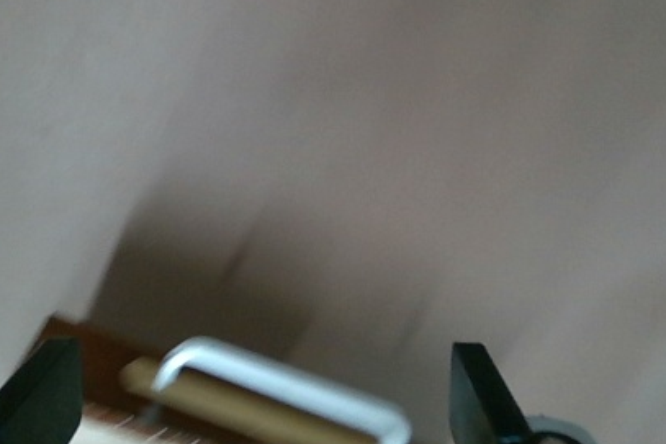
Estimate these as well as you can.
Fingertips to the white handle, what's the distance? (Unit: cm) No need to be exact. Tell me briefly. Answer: About 25 cm from the white handle.
